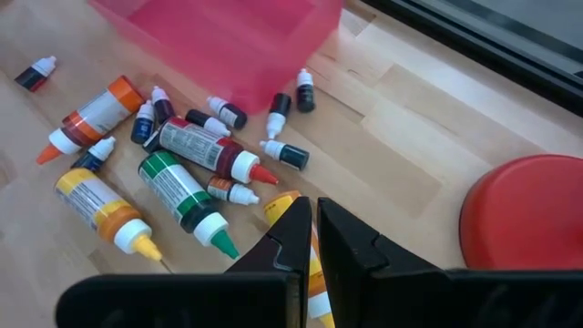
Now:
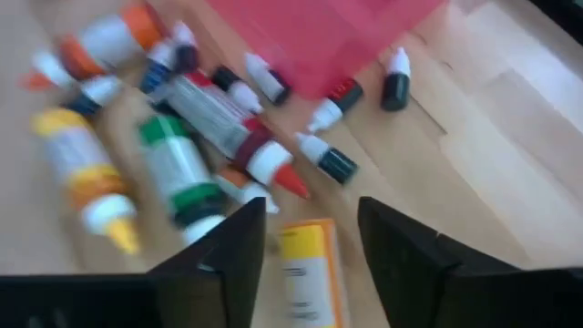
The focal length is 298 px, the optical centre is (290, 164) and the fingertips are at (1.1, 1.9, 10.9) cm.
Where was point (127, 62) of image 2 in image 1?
[119, 123]
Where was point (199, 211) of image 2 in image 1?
[201, 214]
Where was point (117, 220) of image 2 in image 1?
[141, 237]
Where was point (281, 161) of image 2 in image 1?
[252, 164]
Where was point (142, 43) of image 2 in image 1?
[127, 106]
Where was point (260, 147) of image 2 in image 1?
[235, 156]
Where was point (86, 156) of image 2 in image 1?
[103, 197]
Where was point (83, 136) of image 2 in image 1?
[97, 183]
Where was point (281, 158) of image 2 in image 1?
[251, 161]
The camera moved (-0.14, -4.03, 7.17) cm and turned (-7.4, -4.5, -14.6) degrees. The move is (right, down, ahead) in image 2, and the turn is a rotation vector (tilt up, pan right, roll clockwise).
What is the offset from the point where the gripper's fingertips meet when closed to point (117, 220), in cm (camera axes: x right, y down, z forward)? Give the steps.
Same point in image 1: (141, 237)
Lens distortion: small
Corrected for the turn = (141, 237) rotated by (7.4, 4.5, 14.6) degrees = (163, 161)
Shift in y = 161 − 220 = -59 px
Pixels from centre = 161 − 164 = -3 px
Depth = (focal length × move down − pixels from centre × move ahead) ÷ shift = (298 × (-4.03) − (-3) × 7.17) ÷ (-59) = (-1200.94 − (-21.51)) ÷ (-59) = -1179.43 ÷ (-59) = 20.0 cm
Right of the camera = (x − centre x) × depth ÷ focal length = (117 − 290) × 20.0 ÷ 298 = -11.6 cm
Down from the camera = (y − centre y) × depth ÷ focal length = (220 − 164) × 20.0 ÷ 298 = 3.8 cm
From the fingertips = (right, down, depth) − fingertips = (-11.6, 3.8, 20.0) − (1.1, 1.9, 10.9) = (-12.7, 1.9, 9.1) cm
If I closed now, would that point be between the fingertips? no
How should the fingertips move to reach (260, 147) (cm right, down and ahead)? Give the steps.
Same point in image 1: (235, 156)
Lens distortion: small
Corrected for the turn = (235, 156) rotated by (7.4, 4.5, 14.6) degrees = (267, 107)
Shift in y = 107 − 147 = -40 px
Pixels from centre = 107 − 164 = -57 px
Depth = (focal length × move down − pixels from centre × move ahead) ÷ shift = (298 × (-4.03) − (-57) × 7.17) ÷ (-40) = (-1200.94 − (-408.69)) ÷ (-40) = -792.25 ÷ (-40) = 19.8 cm
Right of the camera = (x − centre x) × depth ÷ focal length = (260 − 290) × 19.8 ÷ 298 = -2.0 cm
Down from the camera = (y − centre y) × depth ÷ focal length = (147 − 164) × 19.8 ÷ 298 = -1.1 cm
From the fingertips = (right, down, depth) − fingertips = (-2.0, -1.1, 19.8) − (1.1, 1.9, 10.9) = (-3.1, -3.0, 8.9) cm
If I closed now, would that point be between the fingertips? no
